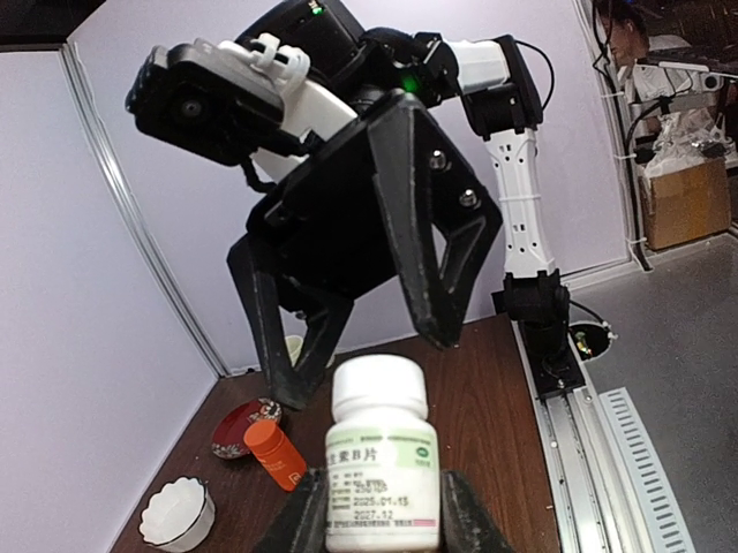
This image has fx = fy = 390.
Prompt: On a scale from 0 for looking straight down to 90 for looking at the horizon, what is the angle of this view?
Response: About 70 degrees.

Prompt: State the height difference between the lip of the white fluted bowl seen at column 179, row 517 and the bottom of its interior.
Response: About 0.03m.

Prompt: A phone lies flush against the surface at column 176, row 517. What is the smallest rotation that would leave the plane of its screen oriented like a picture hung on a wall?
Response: About 79 degrees.

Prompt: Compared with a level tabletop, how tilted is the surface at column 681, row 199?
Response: About 89 degrees.

